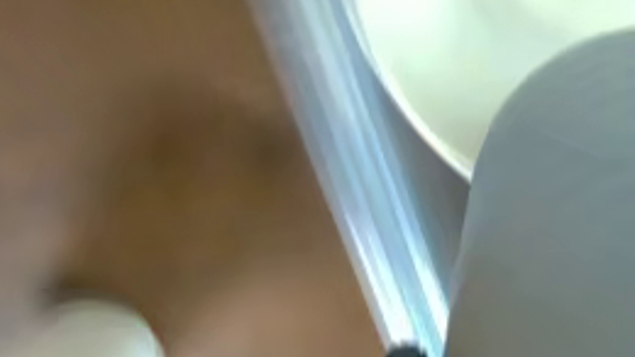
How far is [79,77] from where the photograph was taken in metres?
0.328

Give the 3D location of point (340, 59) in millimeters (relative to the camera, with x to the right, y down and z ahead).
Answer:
(10, -48, 321)

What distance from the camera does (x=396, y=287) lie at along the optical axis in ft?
1.139

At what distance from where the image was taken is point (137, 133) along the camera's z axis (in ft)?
1.092

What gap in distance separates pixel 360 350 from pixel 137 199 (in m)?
0.114

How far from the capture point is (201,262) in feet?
1.141

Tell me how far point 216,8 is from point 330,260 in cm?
11.4

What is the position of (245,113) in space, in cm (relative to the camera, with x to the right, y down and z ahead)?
(-2.8, -2.7, 32.9)

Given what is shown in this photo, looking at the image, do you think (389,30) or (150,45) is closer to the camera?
(389,30)

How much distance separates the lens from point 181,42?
0.322 m

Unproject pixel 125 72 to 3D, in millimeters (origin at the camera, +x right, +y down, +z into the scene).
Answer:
(-74, -43, 326)

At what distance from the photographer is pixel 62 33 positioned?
32.3cm

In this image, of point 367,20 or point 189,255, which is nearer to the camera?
point 367,20

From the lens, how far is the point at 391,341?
35.5 cm

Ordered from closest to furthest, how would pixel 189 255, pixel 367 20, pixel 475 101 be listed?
1. pixel 367 20
2. pixel 475 101
3. pixel 189 255

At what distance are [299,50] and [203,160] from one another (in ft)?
0.195

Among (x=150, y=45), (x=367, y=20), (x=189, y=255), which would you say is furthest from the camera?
(x=189, y=255)

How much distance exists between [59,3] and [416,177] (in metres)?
0.155

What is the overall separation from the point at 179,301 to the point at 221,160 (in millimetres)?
64

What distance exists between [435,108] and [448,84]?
15 millimetres

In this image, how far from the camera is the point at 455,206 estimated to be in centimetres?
33.5

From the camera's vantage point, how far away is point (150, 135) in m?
0.333
